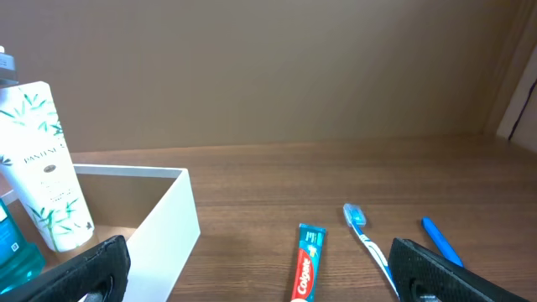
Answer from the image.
<question>Seen from the camera, does reaching the toothpaste tube from its right put the hand between the teal mouthwash bottle @ (21, 257) and the toothpaste tube?</question>
<answer>no</answer>
<question>Which piece, left or right, would the teal mouthwash bottle @ (21, 257) land in if the picture were sliced top to bottom at a point between the toothpaste tube and the teal mouthwash bottle @ (21, 257)?</question>
<answer>left</answer>
